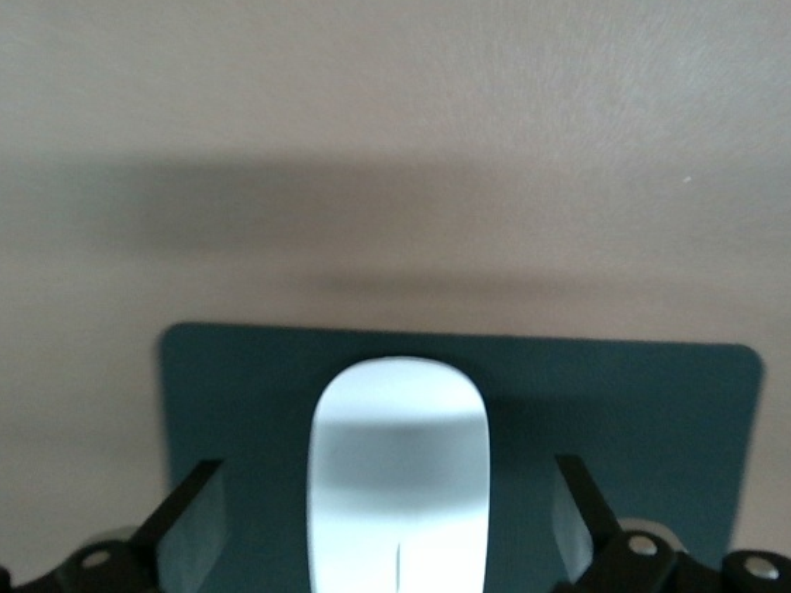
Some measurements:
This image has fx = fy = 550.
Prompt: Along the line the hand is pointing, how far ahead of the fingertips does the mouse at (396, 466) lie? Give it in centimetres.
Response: 1.3 centimetres

